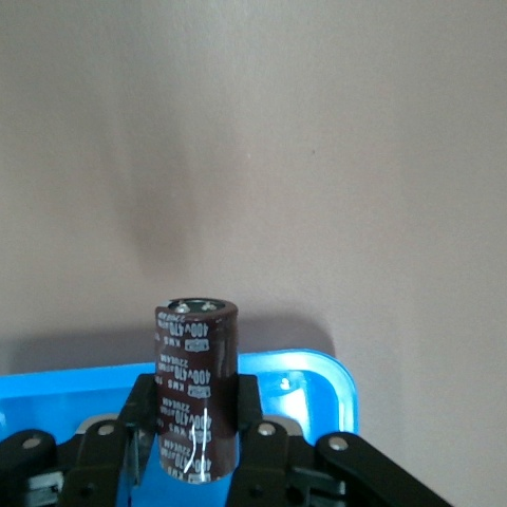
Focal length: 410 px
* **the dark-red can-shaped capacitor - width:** 3 centimetres
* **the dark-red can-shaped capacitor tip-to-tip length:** 6 centimetres
